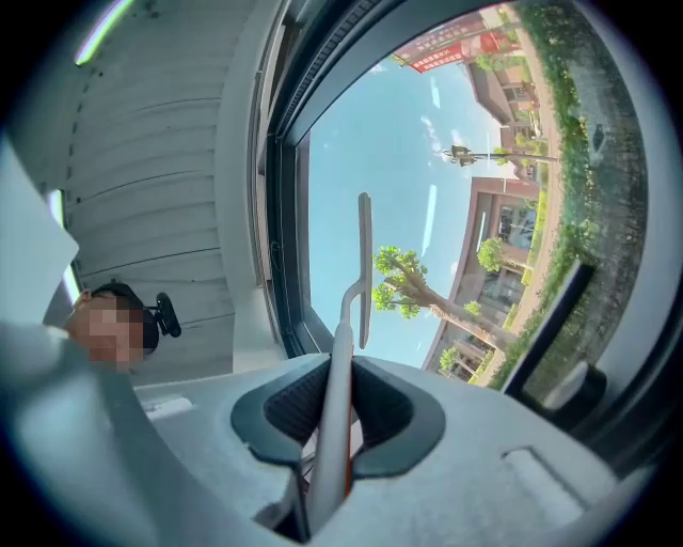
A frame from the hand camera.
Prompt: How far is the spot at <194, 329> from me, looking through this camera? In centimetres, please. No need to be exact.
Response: 129

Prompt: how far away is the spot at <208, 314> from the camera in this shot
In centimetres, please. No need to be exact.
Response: 135

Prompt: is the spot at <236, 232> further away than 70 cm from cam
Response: yes

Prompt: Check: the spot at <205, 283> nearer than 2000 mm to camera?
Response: yes

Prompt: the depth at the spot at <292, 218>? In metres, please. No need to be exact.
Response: 0.56

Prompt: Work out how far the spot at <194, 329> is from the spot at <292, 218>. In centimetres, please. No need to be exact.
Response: 173

